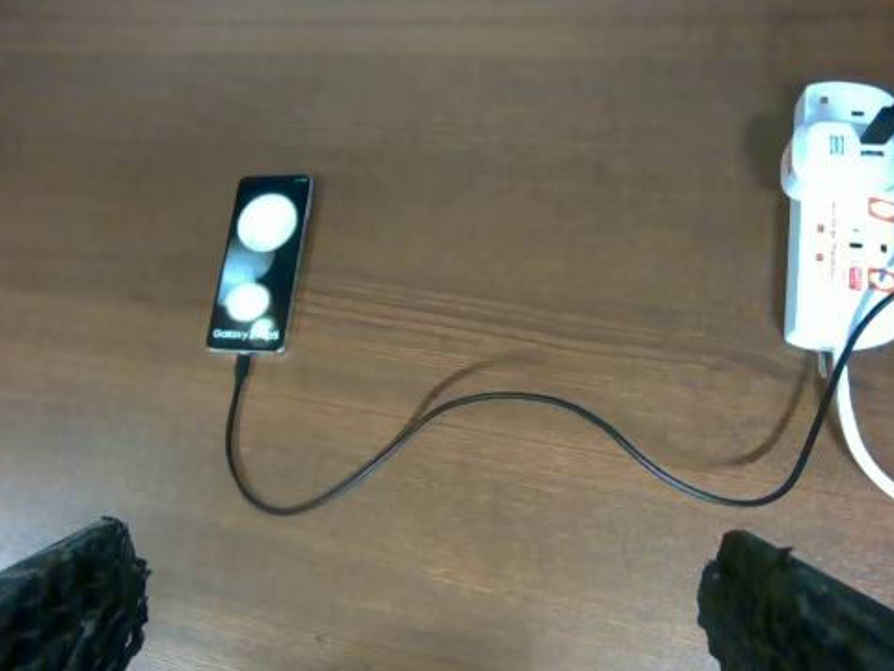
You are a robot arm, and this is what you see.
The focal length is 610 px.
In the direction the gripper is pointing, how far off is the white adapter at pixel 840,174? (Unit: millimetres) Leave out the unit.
342
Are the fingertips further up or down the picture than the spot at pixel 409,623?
up
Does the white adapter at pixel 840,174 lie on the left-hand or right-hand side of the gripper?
right
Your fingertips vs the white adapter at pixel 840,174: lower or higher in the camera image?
lower
